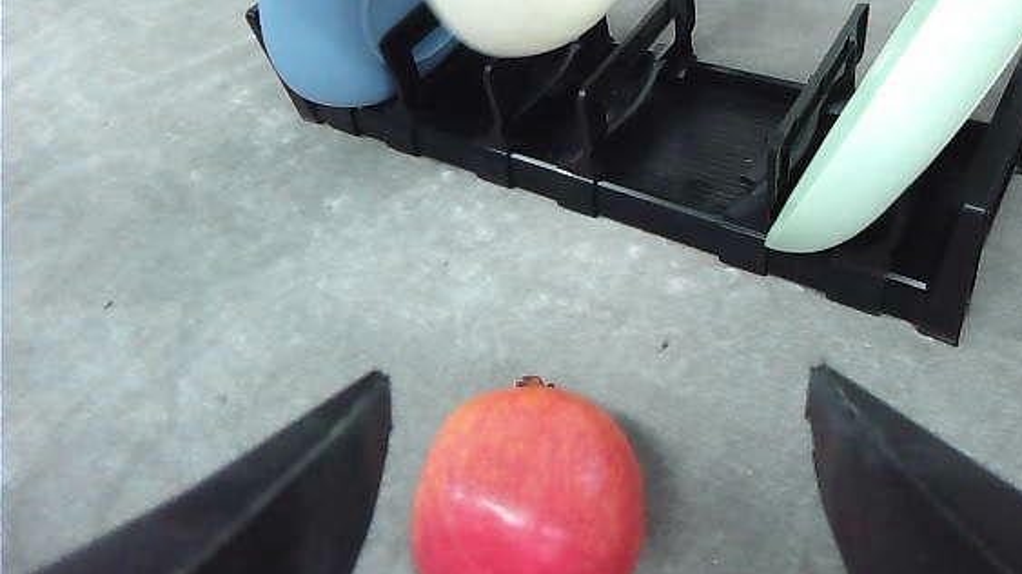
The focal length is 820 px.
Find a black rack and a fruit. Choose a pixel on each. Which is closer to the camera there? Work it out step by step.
Black rack: pixel (663, 142), depth ≈ 43.5 cm
Fruit: pixel (530, 500), depth ≈ 24.7 cm
Compare the depths: 24.7 < 43.5
Closer to the camera: fruit
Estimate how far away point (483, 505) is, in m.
0.249
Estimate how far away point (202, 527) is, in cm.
8.1
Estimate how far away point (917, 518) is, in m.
0.089
